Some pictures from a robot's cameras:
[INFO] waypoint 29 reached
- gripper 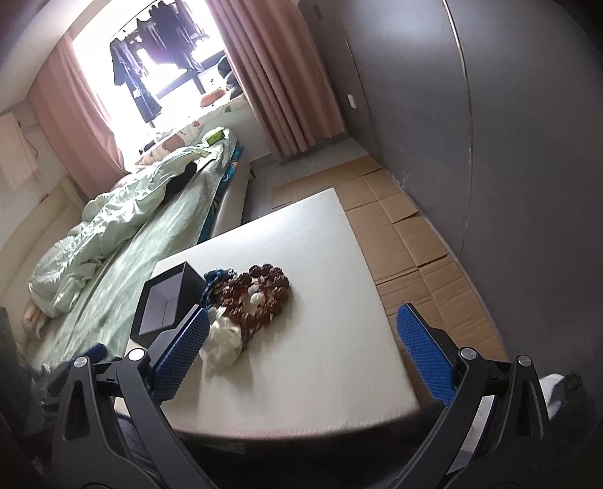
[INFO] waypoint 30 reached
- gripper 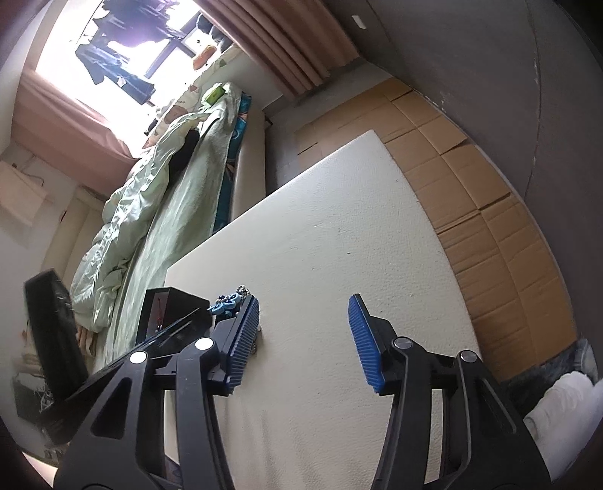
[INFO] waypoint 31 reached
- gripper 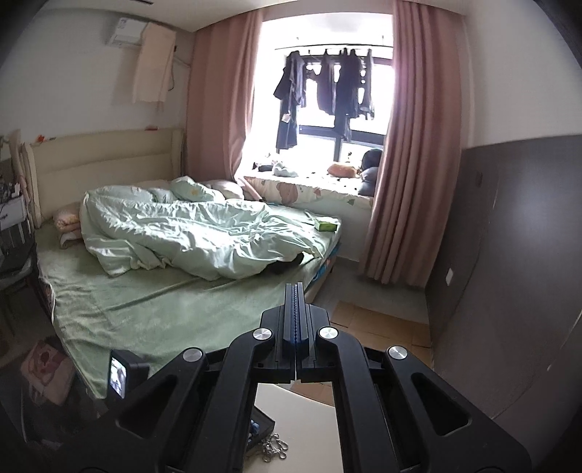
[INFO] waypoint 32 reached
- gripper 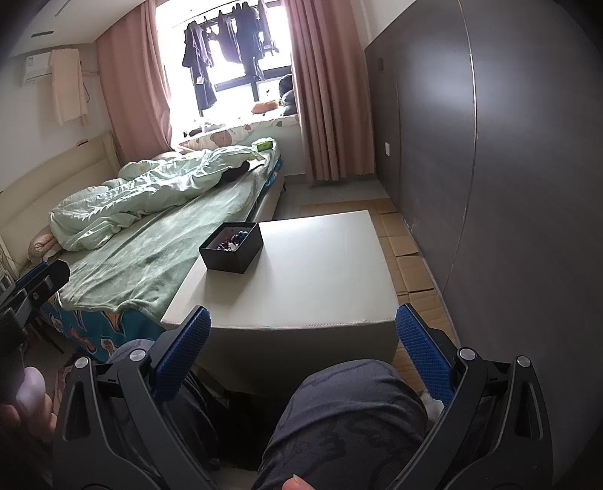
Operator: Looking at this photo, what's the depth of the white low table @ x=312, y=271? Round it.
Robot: 45 cm
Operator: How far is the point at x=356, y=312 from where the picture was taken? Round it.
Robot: 34 cm
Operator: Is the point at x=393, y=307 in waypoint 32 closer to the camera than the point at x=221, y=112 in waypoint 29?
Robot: Yes
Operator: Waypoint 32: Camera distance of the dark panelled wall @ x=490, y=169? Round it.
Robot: 45 cm
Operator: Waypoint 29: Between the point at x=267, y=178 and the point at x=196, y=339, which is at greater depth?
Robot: The point at x=267, y=178
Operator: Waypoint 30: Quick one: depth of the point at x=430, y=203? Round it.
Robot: 61 cm
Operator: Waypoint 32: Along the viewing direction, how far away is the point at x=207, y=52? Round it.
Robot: 176 cm
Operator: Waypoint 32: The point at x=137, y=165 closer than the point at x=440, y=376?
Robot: No
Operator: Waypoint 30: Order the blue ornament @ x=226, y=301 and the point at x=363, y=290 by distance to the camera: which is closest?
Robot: The point at x=363, y=290
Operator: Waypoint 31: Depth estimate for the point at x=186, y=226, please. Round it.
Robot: 105 cm
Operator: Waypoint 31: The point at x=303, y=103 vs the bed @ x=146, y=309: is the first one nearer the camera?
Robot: No
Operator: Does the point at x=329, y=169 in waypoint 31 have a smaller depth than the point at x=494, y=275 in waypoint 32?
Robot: No
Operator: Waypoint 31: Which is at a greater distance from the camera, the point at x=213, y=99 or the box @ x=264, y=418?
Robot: The point at x=213, y=99
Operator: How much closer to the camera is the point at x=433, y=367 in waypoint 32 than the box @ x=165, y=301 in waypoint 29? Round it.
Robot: 24 cm
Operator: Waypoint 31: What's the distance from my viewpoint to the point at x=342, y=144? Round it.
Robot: 252 cm
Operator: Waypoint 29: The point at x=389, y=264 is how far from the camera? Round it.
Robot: 78 cm
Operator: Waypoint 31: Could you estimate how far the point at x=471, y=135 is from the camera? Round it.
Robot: 108 cm
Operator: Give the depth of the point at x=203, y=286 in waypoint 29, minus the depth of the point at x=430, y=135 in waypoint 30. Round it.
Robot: -36 cm
